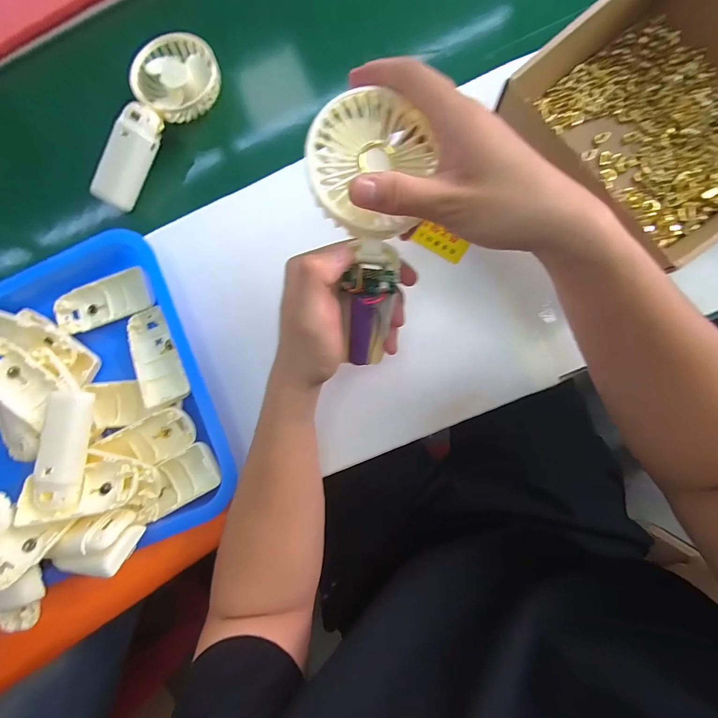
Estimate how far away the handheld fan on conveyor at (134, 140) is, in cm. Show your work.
Opposite edges: (206, 41), (90, 192)
Physical span ≈ 20.5 cm
Span in pixels = √((206 - 90)² + (192 - 41)²) = 190 px
Focal length ≈ 350 px
Distance from the camera = focal length × physical span / span in pixels = 350 × 20.5 / 190 = 37.8 cm
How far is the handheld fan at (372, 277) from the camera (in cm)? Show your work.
Opposite edges: (323, 106), (379, 362)
Physical span ≈ 18.7 cm
Span in pixels = √((379 - 323)² + (362 - 106)²) = 262 px
Distance from the camera = focal length × physical span / span in pixels = 350 × 18.7 / 262 = 25.0 cm
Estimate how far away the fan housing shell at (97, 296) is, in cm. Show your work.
Opposite edges: (55, 319), (149, 285)
Physical span ≈ 10.5 cm
Span in pixels = √((149 - 55)² + (319 - 285)²) = 100 px
Distance from the camera = focal length × physical span / span in pixels = 350 × 10.5 / 100 = 36.8 cm
